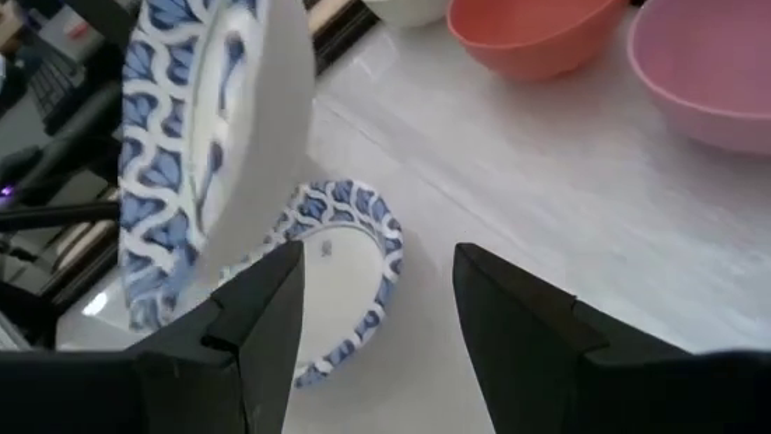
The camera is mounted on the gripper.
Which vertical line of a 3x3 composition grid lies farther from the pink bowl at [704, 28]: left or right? Left.
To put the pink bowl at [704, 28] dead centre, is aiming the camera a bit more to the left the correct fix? No.
